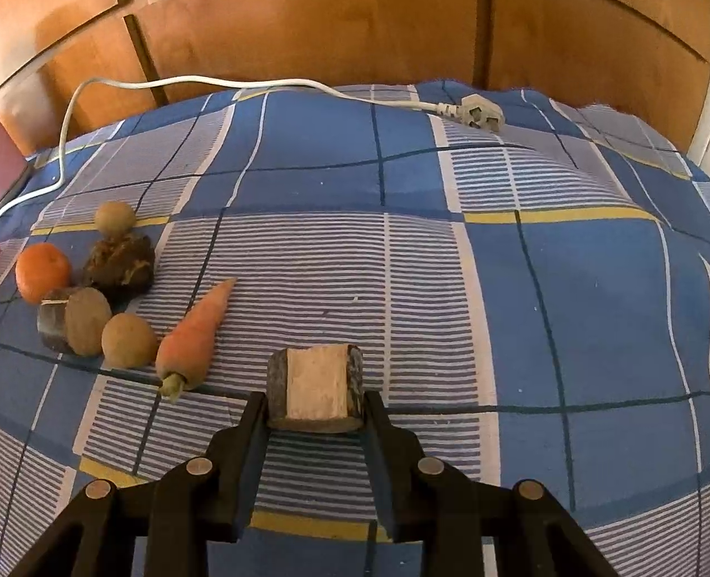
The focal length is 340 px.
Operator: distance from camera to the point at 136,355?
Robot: roughly 12.4 centimeters
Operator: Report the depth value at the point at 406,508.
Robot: roughly 6.2 centimeters
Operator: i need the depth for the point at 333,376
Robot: roughly 10.1 centimeters
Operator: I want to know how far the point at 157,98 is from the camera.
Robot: roughly 33.8 centimeters
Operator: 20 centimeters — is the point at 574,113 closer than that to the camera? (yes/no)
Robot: no
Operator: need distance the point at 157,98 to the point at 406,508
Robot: roughly 48.2 centimeters
